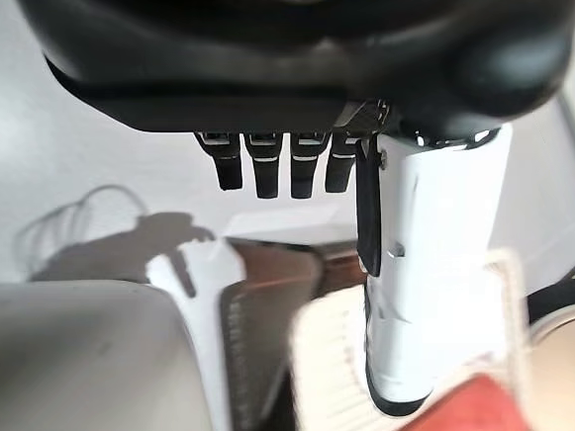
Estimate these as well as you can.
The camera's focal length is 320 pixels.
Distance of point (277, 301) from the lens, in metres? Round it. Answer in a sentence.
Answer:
Along the camera's viewing axis, point (277, 301) is 0.66 m out.
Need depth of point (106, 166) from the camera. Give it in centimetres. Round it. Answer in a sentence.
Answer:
Measured from the camera, point (106, 166) is 56 cm away.
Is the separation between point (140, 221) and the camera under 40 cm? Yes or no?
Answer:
No
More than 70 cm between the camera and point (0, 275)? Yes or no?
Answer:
No
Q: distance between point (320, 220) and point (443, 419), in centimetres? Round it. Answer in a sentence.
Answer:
In the real scene, point (320, 220) and point (443, 419) are separated by 43 cm, point to point.
